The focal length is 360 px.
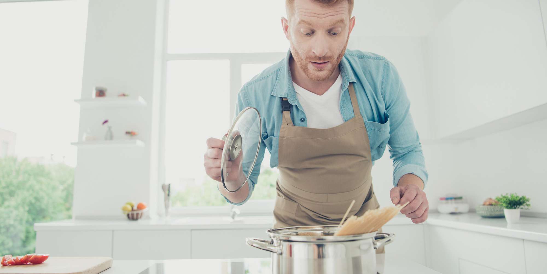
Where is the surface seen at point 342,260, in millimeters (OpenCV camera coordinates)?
(106, 188, 555)

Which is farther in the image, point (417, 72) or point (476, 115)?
point (417, 72)

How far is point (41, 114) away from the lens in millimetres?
3602

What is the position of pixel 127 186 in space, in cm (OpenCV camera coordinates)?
(-126, 42, 311)

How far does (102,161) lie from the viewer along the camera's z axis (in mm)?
3146

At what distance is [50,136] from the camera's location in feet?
11.8

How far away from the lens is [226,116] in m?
3.42

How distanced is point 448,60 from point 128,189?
110 inches

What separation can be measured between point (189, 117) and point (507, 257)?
267cm

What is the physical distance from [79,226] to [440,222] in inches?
98.5

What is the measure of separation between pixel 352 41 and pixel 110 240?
2.52 metres

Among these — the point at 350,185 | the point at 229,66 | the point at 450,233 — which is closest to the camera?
the point at 350,185

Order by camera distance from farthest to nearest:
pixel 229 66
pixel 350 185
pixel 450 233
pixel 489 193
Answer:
pixel 229 66 > pixel 489 193 > pixel 450 233 > pixel 350 185

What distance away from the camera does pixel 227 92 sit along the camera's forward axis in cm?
347

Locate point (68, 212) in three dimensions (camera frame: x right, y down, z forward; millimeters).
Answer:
(-2352, 866, 4156)

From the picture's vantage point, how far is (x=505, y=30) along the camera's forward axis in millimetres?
2061

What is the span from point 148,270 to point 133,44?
2.80 metres

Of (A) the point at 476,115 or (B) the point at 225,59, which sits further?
(B) the point at 225,59

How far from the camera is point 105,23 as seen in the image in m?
3.32

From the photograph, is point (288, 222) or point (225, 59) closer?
point (288, 222)

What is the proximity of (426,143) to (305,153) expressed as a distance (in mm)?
2219

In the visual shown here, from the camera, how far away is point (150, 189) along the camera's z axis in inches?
122

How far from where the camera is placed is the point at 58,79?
3.60 metres
